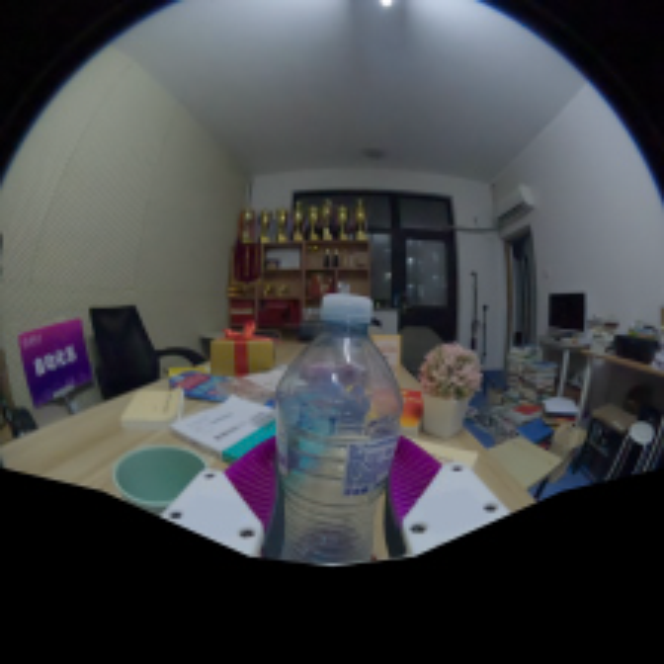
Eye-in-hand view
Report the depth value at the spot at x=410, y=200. 3.24 metres
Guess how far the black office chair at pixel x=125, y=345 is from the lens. 1.20 metres
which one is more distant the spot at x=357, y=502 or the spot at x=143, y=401 The spot at x=143, y=401
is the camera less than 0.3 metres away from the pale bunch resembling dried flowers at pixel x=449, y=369 No
